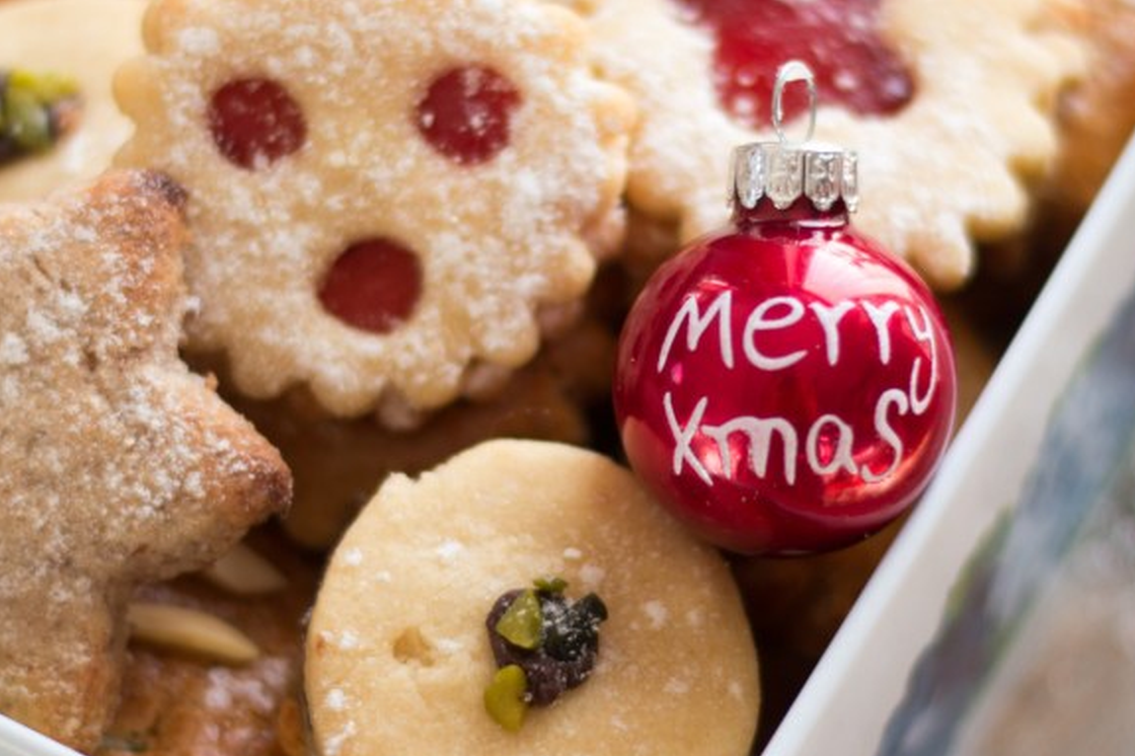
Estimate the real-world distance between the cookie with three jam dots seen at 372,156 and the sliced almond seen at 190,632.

0.048 m

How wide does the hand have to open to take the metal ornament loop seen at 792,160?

0.011 m

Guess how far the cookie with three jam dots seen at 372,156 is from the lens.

0.268 m

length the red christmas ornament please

0.042 m

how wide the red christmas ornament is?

0.029 m

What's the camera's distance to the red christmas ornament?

0.242 m

